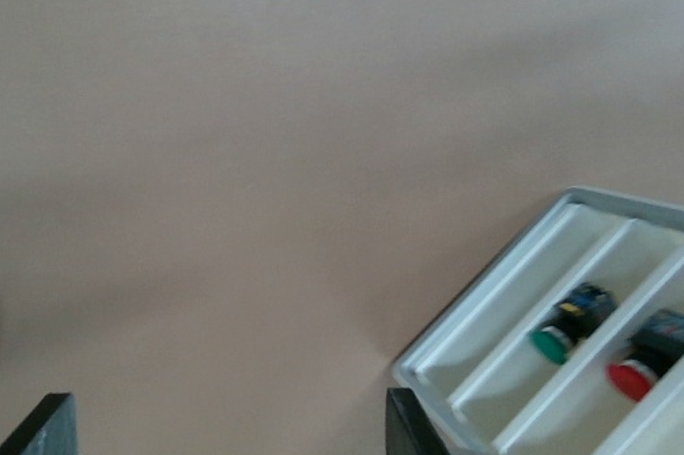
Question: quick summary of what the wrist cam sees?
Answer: A pale divided tray holding two dark parts, one with a green cap and one with a red cap, on a plain brownish surface, with gripper tips at the bottom edge.

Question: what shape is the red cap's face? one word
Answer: round

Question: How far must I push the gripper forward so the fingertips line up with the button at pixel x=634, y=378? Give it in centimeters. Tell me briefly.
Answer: 23.7 cm.

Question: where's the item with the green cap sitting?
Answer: in a slot of the tray

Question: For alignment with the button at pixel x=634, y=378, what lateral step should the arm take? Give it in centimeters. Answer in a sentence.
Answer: It's 29.7 cm to the right.

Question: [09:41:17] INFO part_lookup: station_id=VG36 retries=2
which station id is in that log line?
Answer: The station id is VG36.

